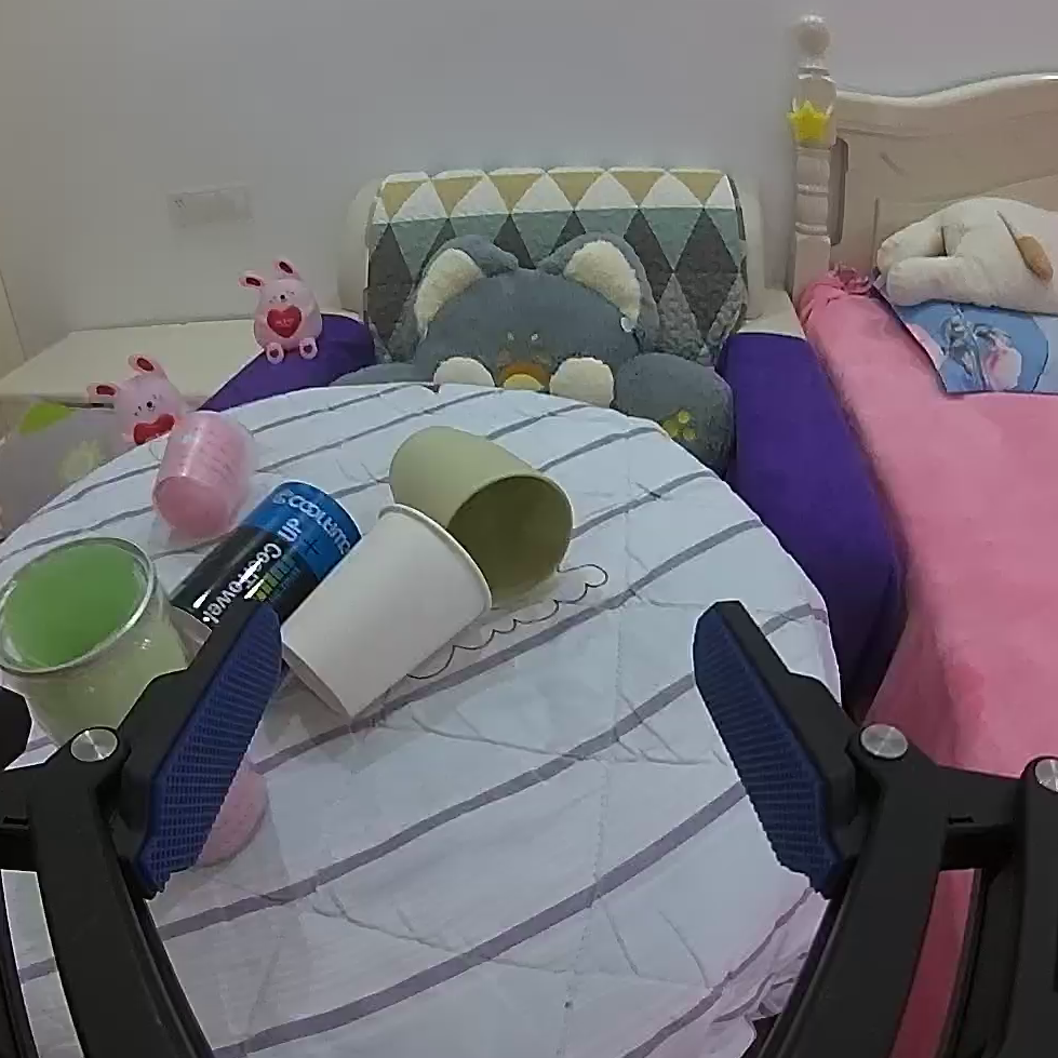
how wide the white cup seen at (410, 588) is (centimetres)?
5.9 cm

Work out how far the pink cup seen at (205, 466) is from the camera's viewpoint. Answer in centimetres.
40.9 cm

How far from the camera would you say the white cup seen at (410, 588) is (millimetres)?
290 mm

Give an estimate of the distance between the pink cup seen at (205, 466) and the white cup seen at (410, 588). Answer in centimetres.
19.7 cm

